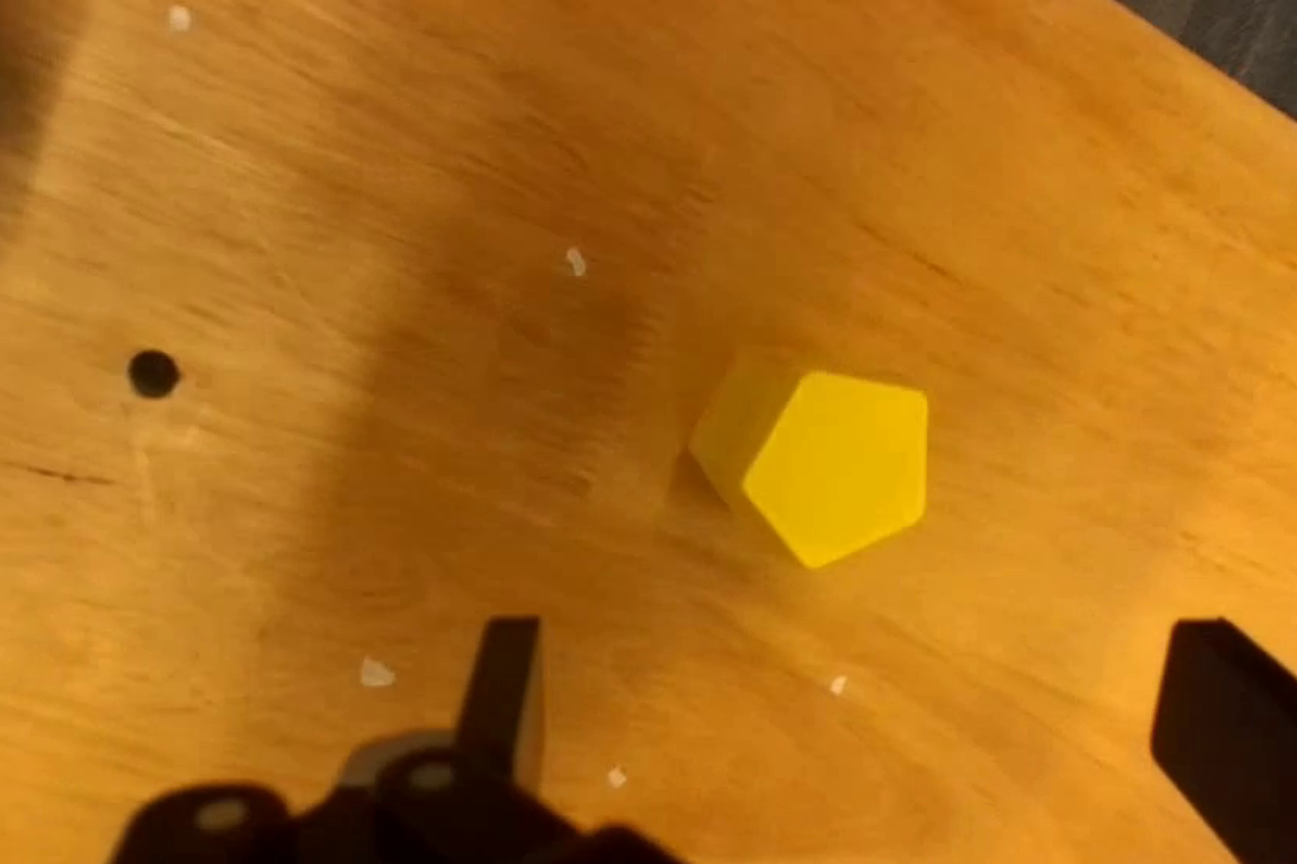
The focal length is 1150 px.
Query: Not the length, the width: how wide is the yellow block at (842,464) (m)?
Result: I'd say 0.035 meters.
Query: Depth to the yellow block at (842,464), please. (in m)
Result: Roughly 0.224 meters from the viewpoint.
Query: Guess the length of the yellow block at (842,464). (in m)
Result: Probably 0.052 meters.
